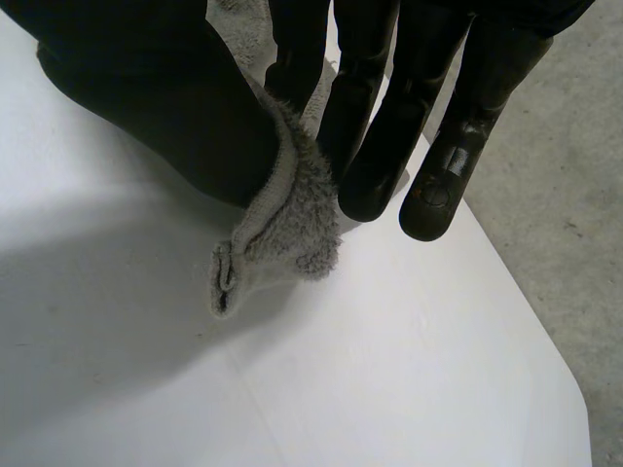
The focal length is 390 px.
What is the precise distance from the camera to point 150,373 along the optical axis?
145 mm

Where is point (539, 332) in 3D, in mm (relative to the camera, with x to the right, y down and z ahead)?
(346, 153, 568)

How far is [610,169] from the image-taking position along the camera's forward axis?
0.517m

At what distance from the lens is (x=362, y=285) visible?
0.275m

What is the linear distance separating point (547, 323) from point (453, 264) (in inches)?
11.36

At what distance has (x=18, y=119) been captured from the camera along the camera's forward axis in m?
0.153

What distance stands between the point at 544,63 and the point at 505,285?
12.53 inches

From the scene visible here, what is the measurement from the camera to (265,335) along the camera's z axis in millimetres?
193

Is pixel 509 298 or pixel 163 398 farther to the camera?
pixel 509 298

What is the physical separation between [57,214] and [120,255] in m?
0.027

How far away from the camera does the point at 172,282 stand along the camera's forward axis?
0.169 metres

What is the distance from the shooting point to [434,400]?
26.9 centimetres

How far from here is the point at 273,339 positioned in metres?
0.195

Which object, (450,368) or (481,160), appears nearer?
(450,368)

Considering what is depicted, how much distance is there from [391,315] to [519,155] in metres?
0.426

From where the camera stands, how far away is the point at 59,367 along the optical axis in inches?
4.96

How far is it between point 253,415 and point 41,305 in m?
0.095

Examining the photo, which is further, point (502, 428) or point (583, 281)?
point (583, 281)

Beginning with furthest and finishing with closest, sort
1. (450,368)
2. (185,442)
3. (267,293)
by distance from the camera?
(450,368), (267,293), (185,442)

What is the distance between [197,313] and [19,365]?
0.066 metres

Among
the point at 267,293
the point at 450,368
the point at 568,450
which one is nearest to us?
the point at 267,293

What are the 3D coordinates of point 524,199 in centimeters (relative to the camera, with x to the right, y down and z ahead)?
(33.0, -4.6, 58.2)

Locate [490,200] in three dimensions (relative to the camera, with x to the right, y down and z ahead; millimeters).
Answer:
(290, -47, 608)
